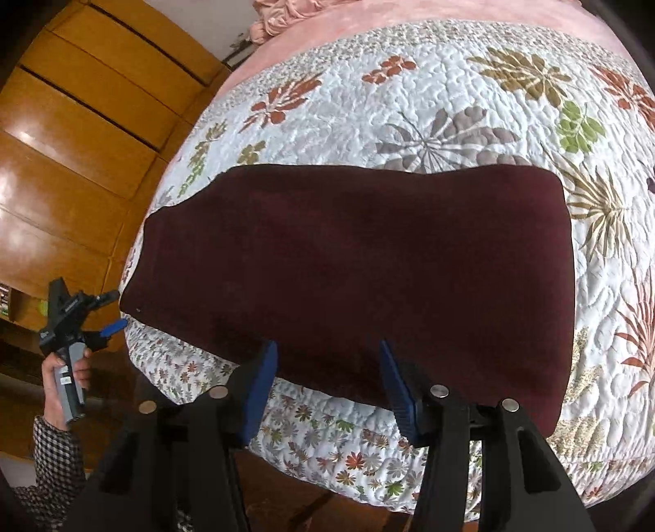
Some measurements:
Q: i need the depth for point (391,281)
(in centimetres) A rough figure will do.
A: Point (391,281) sits about 15 centimetres away.
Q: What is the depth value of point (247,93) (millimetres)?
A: Maybe 447 millimetres.
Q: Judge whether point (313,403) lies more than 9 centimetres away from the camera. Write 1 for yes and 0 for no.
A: 1
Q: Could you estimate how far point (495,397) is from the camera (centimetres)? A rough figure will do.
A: Maybe 11 centimetres.
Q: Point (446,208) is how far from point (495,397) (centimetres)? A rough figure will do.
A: Around 12 centimetres, point to point.
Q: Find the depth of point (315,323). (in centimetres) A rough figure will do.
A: 17 centimetres, roughly.
